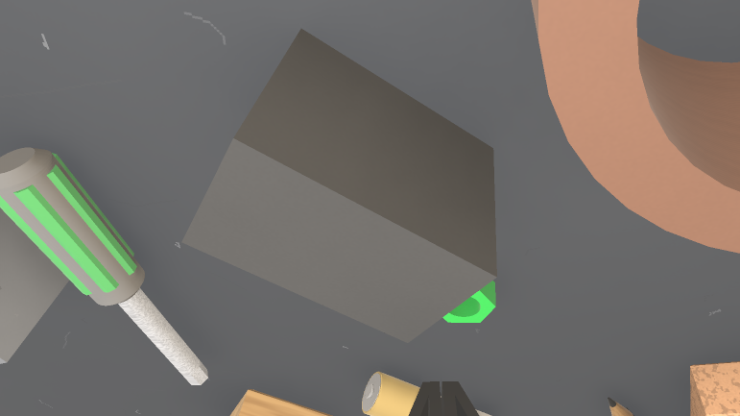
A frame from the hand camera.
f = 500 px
- gripper line to the screwdriver @ (85,246), vertical (wrist cam): up: 1.5 cm
- Up/down to aim the gripper at the block @ (353,196) (camera frame): up
- fingers-to-spot at pixel (27,25) vertical offset, tool frame: up: 8.3 cm
- tool-frame planar TCP move to the battery @ (398,401): left: 1.1 cm, then down: 7.4 cm
- the spot at pixel (194,259) separation from fingertips: 10.7 cm
- fingertip plane to the spot at pixel (27,25): 4.5 cm
